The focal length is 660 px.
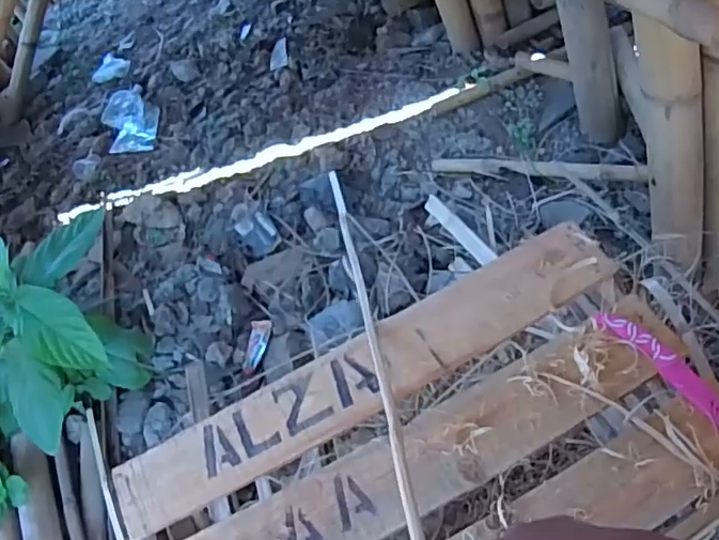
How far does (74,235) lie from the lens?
1.16 meters

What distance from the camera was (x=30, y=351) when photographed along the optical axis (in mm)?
1010

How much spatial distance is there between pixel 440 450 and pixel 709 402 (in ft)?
0.86

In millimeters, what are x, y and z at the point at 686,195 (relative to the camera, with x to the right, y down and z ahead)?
(474, -119, 870)

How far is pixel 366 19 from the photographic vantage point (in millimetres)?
1982

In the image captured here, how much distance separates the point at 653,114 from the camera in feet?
2.66

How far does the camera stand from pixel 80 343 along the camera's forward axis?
3.444 ft

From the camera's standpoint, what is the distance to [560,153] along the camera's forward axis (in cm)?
141.0

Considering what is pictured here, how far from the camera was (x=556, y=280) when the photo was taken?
0.68 meters

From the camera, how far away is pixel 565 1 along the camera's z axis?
1147 millimetres

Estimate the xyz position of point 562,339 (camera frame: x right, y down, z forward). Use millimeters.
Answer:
(202, 67, 630)

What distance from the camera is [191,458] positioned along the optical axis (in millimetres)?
660

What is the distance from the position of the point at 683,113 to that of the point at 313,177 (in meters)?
0.96

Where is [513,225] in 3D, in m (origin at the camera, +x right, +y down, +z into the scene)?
(0.314, -0.095, 1.319)

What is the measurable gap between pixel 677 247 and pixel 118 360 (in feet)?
3.30
